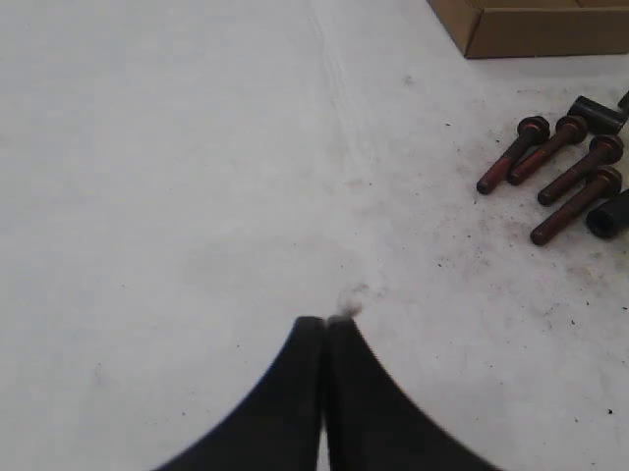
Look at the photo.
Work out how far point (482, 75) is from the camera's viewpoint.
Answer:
37.6 centimetres.
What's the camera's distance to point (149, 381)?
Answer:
20.1 centimetres.
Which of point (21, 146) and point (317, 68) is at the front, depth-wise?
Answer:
Point (21, 146).
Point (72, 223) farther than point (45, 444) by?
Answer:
7.0 centimetres.
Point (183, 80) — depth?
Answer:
34.4 centimetres.
